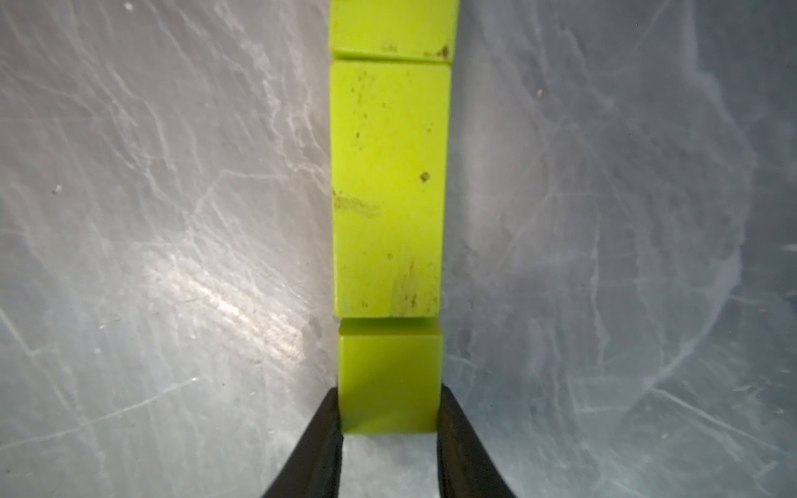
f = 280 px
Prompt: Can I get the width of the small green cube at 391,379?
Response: ~3.0 centimetres

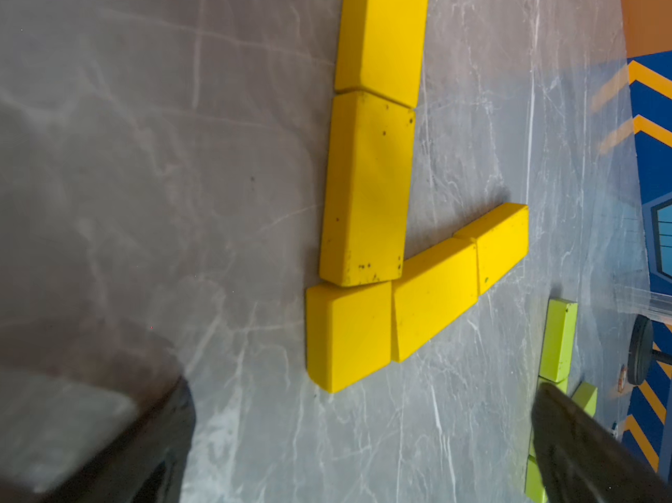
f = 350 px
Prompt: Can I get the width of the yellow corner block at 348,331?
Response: ~3.1 centimetres

